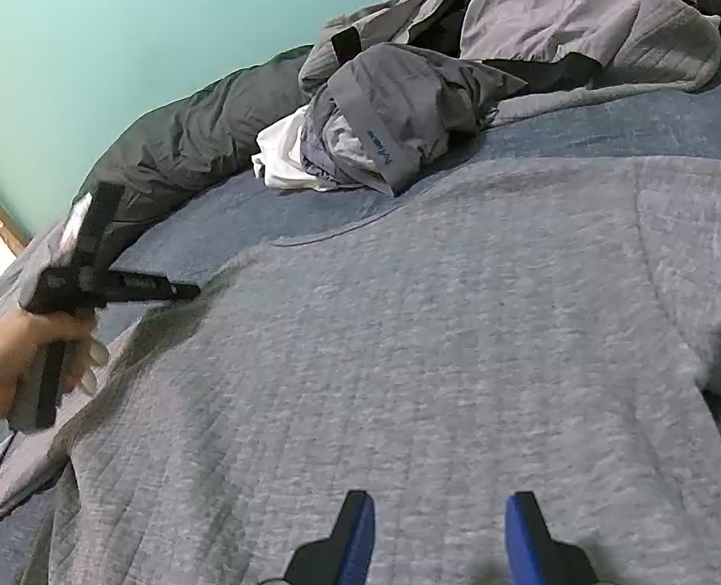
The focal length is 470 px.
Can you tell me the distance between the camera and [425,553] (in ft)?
0.49

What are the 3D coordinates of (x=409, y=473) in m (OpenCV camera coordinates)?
(0.019, 0.073, 0.180)

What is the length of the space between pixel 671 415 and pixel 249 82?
939 mm

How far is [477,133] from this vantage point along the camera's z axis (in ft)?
1.56

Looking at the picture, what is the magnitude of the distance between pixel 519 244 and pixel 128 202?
92.5 centimetres

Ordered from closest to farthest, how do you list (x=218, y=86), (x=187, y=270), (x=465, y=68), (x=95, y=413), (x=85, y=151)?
(x=95, y=413), (x=465, y=68), (x=187, y=270), (x=218, y=86), (x=85, y=151)

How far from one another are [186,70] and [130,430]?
1.18m

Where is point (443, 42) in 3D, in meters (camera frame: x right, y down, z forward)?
(0.101, -0.365, 0.603)

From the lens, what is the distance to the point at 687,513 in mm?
102

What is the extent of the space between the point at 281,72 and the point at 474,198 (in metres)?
0.65

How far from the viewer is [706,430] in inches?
4.57

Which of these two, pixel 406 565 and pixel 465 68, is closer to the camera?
pixel 406 565

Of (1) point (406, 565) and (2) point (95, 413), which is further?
(2) point (95, 413)

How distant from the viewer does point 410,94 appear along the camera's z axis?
432 millimetres

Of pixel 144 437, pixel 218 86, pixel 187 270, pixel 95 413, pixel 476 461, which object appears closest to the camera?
pixel 476 461

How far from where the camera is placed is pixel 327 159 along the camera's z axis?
0.50 meters

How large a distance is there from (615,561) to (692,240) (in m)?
0.17

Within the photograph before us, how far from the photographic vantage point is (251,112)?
822 millimetres

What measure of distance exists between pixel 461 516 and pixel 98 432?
31.0cm

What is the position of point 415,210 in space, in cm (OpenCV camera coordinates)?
(4.0, -6.4, 35.9)

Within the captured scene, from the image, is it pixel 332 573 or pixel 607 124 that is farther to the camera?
pixel 607 124

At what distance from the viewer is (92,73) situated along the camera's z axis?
4.036 ft

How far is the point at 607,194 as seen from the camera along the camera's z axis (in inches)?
10.18
